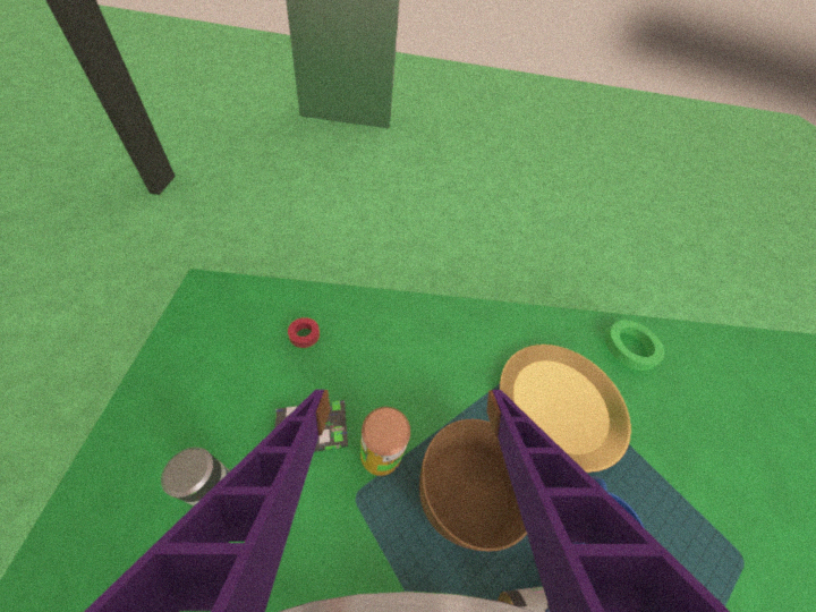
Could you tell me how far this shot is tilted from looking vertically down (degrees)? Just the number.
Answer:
39
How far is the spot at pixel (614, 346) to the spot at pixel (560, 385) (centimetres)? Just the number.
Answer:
16.9
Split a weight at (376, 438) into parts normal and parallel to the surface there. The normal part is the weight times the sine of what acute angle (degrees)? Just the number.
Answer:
90
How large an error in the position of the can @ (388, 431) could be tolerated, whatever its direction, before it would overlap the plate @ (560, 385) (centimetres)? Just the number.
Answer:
19.5
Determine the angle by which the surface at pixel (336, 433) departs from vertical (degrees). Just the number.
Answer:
90
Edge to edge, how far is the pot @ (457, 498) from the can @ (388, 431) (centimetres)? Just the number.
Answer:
2.8
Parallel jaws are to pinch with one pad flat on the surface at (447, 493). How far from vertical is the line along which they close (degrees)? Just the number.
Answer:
0
